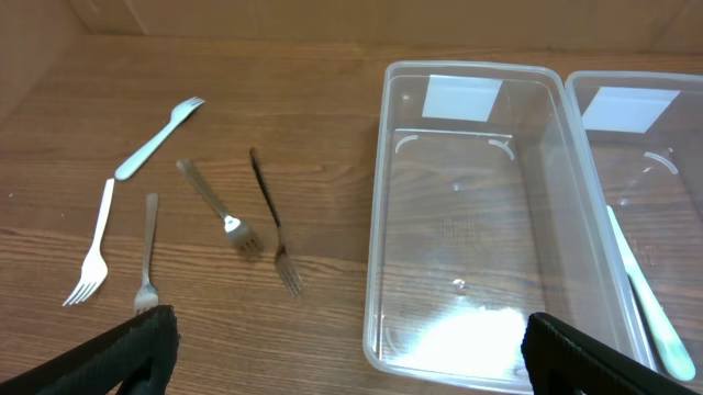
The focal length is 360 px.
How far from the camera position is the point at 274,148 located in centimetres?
46.3

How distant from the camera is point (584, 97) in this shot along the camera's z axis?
0.391m

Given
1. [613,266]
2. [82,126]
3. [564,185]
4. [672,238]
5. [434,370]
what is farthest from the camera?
[82,126]

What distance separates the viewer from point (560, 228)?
0.356 meters

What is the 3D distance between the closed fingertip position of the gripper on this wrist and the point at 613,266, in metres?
0.261

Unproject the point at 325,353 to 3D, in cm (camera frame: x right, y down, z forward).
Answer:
(-2.5, 14.4, 32.9)

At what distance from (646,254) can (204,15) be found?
678 millimetres

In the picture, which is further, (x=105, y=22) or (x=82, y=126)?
(x=105, y=22)

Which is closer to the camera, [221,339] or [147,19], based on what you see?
[221,339]

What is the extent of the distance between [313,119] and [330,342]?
29.1cm

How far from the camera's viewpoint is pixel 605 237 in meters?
0.278

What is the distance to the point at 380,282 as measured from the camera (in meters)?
0.363

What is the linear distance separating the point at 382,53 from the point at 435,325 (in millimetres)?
414

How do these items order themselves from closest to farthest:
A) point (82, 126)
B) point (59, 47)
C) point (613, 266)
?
point (613, 266) → point (82, 126) → point (59, 47)

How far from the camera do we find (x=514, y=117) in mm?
433

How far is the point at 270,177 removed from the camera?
1.436ft

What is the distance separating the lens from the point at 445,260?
37.4cm

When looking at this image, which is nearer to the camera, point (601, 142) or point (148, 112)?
point (601, 142)

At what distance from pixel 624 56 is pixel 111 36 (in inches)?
32.87

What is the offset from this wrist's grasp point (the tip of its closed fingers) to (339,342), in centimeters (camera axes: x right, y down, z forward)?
(-1.1, 10.2, 23.9)

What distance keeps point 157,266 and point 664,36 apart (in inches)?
29.40

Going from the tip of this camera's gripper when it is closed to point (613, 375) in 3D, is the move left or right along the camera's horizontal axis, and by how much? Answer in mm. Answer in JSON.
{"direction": "right", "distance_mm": 48}

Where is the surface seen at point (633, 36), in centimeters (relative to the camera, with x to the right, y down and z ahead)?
(41.5, -24.0, 52.3)

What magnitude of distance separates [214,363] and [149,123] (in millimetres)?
344

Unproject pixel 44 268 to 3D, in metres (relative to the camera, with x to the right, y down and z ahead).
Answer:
(-0.334, 0.075, 0.382)

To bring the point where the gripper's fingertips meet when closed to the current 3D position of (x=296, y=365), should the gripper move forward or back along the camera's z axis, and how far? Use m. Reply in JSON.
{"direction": "forward", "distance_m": 0.229}

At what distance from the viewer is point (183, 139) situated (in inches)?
18.72
